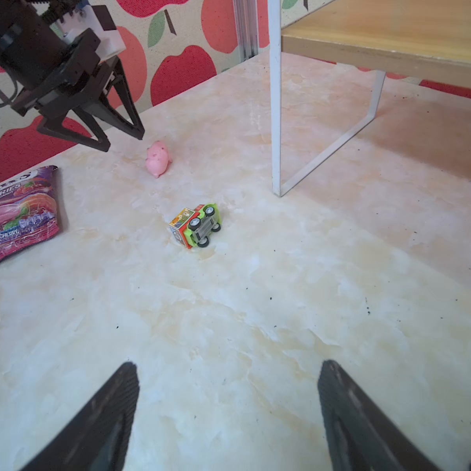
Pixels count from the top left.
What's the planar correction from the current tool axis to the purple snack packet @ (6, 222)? 28.0 cm to the left; 5.6 cm down
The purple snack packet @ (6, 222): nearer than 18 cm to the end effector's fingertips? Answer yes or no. no
